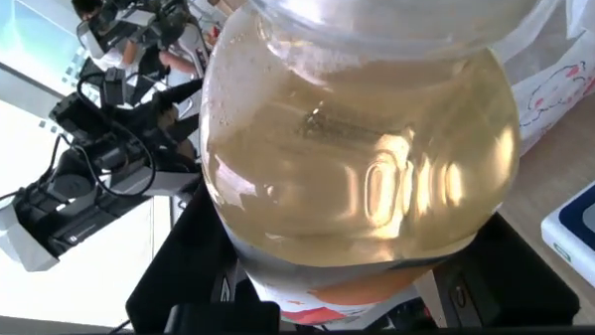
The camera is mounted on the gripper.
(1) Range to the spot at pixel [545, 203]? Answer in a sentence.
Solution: The range from the camera to the spot at pixel [545, 203] is 14.2 inches.
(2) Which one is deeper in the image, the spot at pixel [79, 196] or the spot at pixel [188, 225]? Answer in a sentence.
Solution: Of the pair the spot at pixel [188, 225] and the spot at pixel [79, 196], the one farther out is the spot at pixel [79, 196].
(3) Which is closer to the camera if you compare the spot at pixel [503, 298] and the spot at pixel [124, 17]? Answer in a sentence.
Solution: In this photo, of the spot at pixel [503, 298] and the spot at pixel [124, 17], the one closer to the camera is the spot at pixel [503, 298].
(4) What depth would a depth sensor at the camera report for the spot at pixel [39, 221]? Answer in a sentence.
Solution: The spot at pixel [39, 221] is at a depth of 20.6 inches.
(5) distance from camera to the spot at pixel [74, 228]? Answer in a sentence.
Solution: Seen from the camera, the spot at pixel [74, 228] lies at a depth of 20.9 inches.
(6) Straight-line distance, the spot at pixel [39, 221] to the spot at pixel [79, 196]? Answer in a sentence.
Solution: As the crow flies, the spot at pixel [39, 221] to the spot at pixel [79, 196] is 3.4 inches.
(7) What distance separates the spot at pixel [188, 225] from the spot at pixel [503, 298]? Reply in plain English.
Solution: Straight-line distance, the spot at pixel [188, 225] to the spot at pixel [503, 298]: 3.0 inches.
